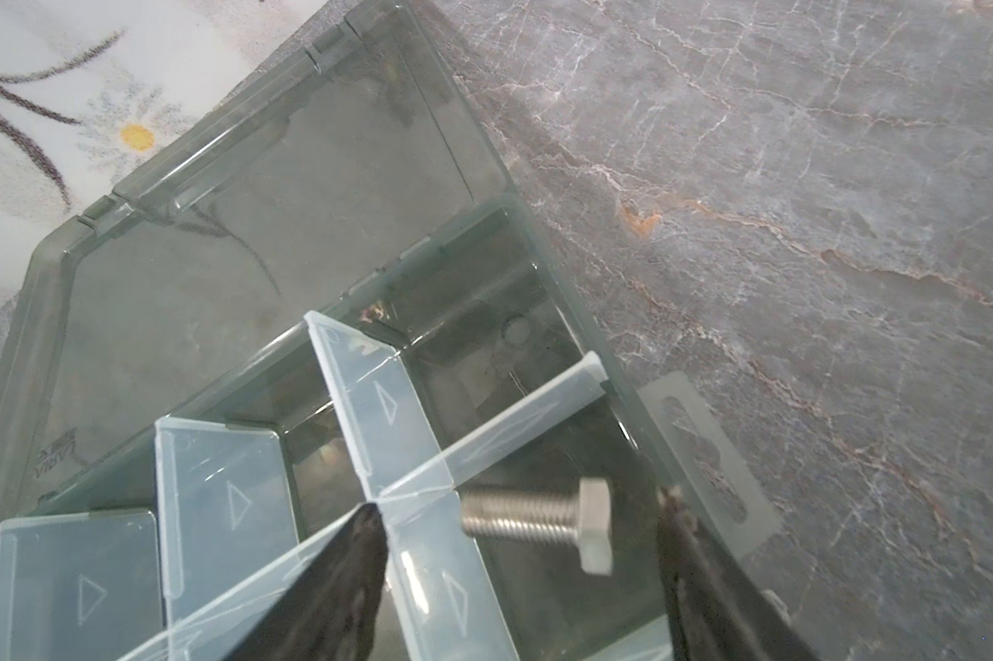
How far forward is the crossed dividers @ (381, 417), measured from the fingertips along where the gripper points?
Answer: roughly 5 centimetres
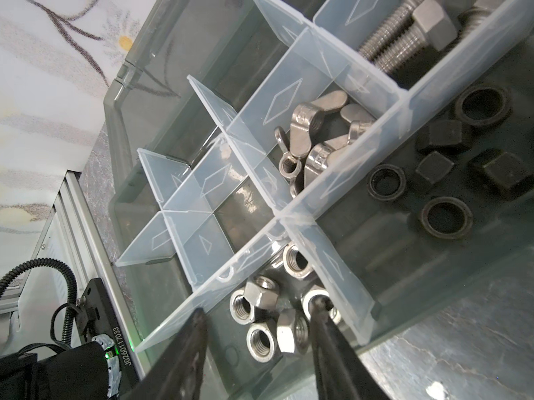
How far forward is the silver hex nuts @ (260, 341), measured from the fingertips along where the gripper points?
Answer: roughly 4 centimetres
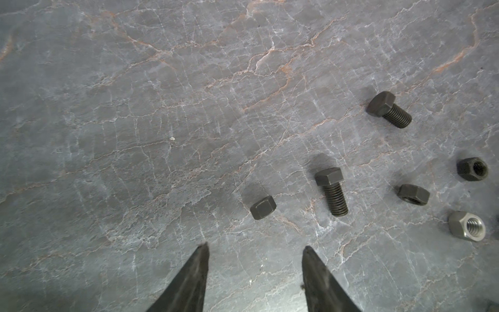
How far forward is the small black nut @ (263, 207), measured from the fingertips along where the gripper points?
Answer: roughly 6 centimetres
